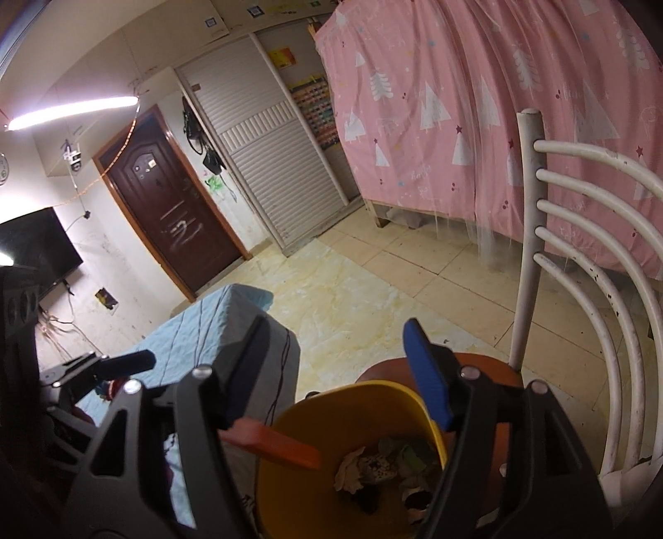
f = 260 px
The distance from the camera to the spot at (153,234) is 2210 millimeters.
The distance from the camera to the spot at (232,250) is 2672 millimeters.
The distance from the camera to the spot at (448,377) is 72 millimeters.
The distance from the camera to the spot at (335,386) is 1020 millimeters.
The distance from the camera to the spot at (325,381) is 1061 millimeters.
The distance from the camera to the spot at (341,217) is 2367 millimeters.
Between the spot at (325,381) and the spot at (232,250), the distance is 2060 millimeters.
The picture puts the spot at (395,71) at a depth of 985 millimeters.
